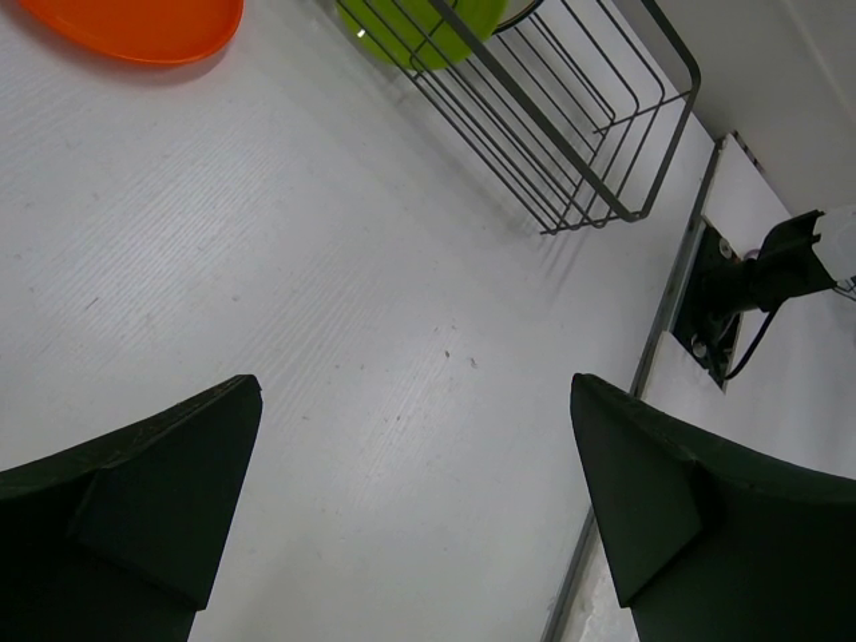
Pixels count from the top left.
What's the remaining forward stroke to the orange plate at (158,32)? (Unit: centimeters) ~29.2 cm
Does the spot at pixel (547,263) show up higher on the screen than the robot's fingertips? Yes
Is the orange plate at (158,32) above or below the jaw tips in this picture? Above
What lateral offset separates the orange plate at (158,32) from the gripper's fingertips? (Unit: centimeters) Left by 17.7 cm
